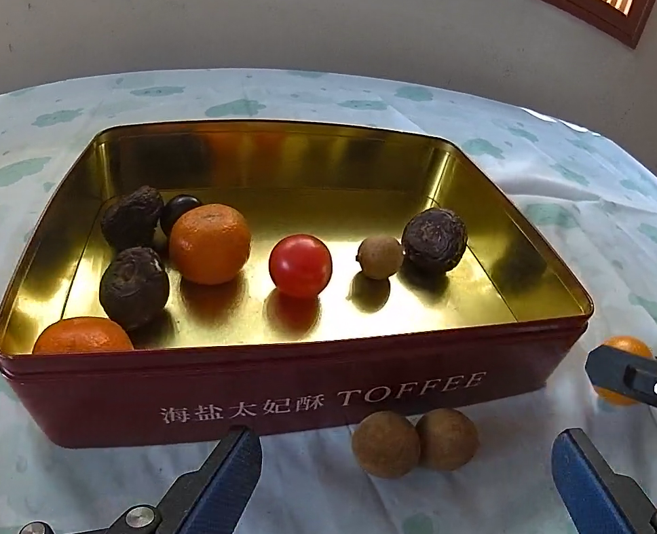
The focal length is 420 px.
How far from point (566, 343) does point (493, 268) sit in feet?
0.281

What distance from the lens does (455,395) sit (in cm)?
15.7

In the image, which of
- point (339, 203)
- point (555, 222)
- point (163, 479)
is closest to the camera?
point (163, 479)

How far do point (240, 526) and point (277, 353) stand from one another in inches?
2.43

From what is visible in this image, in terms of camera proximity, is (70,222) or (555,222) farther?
(555,222)

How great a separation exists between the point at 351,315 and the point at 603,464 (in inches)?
5.48

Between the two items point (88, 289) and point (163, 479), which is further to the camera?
point (88, 289)

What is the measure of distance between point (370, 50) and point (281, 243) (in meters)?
0.578

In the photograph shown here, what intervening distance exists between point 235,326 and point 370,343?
84mm

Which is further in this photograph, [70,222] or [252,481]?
[70,222]

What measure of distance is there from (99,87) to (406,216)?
0.435 meters

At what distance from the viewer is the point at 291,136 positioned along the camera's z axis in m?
0.259

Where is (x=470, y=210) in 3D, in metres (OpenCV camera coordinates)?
(0.089, -0.038, 0.255)

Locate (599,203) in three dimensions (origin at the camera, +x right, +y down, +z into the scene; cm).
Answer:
(29.0, -7.9, 38.3)

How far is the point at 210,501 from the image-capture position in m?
0.079

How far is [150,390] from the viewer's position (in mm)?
115

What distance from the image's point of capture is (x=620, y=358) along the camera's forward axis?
0.141 m

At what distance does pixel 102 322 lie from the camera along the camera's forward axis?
5.48 inches

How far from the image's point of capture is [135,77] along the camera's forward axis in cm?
47.8

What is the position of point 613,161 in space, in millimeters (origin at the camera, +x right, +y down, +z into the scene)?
(447, -188, 547)

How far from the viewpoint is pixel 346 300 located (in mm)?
209

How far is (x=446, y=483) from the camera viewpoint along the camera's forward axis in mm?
137

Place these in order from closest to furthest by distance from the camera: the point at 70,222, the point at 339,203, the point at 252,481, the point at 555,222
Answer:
the point at 252,481, the point at 70,222, the point at 339,203, the point at 555,222
